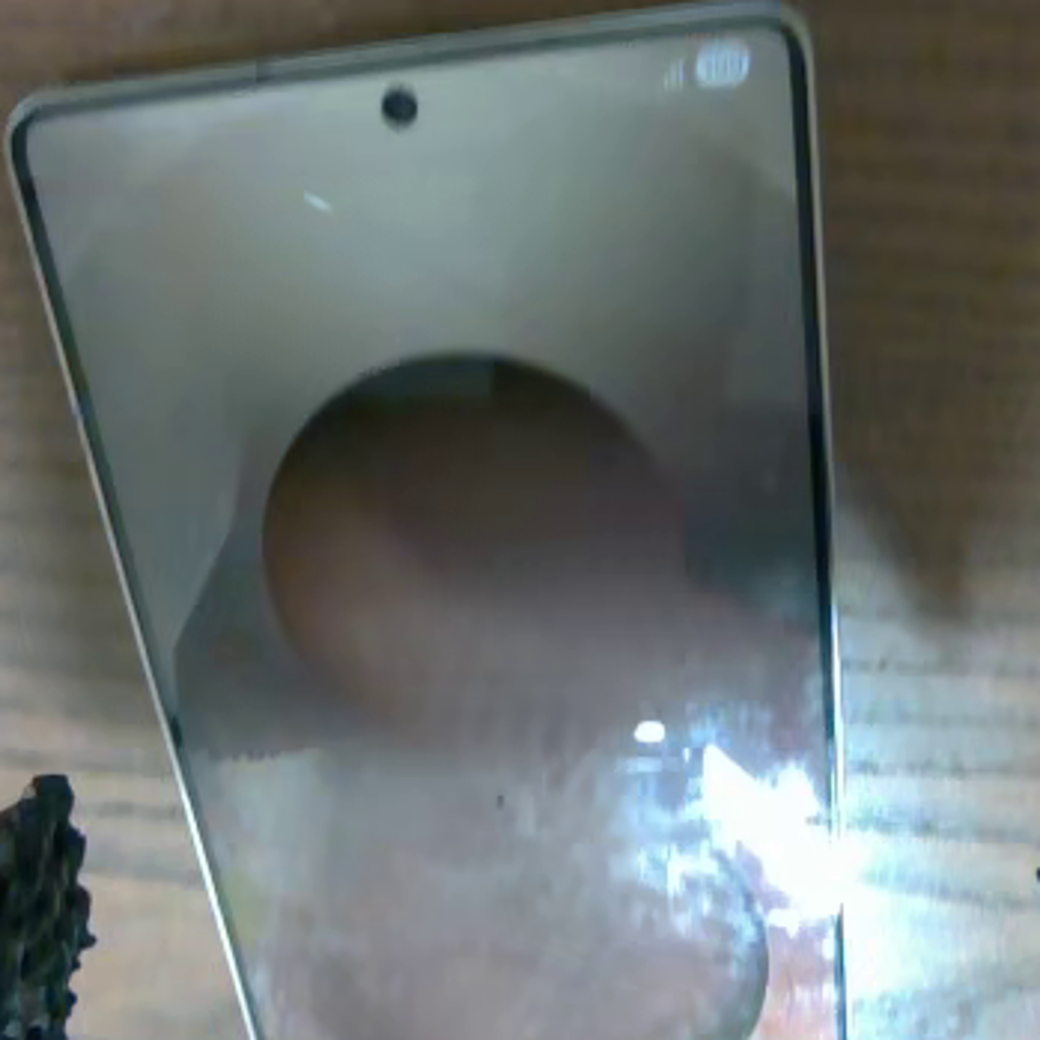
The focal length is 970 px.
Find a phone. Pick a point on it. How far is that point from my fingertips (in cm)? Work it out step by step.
Where the fingertips would meet: at (587, 865), depth ≈ 9.5 cm
Phone: at (427, 263), depth ≈ 9.6 cm
Ahead = object depth − fingertip depth = 9.6 − 9.5 = 0.1 cm
Right of the fingertips ≈ -1.6 cm
Down from the fingertips ≈ -5.9 cm
Total distance = √(ahead² + right² + down²) = √(0.1² + (-1.6)² + (-5.9)²) = 6.1 cm
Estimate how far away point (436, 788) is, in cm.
11.5
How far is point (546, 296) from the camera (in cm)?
9.8
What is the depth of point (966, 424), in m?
0.112
